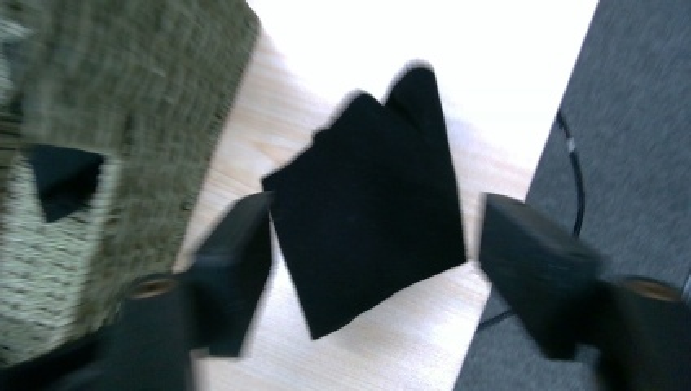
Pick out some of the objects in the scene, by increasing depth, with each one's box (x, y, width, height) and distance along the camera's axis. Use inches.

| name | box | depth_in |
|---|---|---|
| green woven fabric | [0, 0, 257, 365] | 5.2 |
| black cloth | [264, 67, 202, 272] | 7.4 |

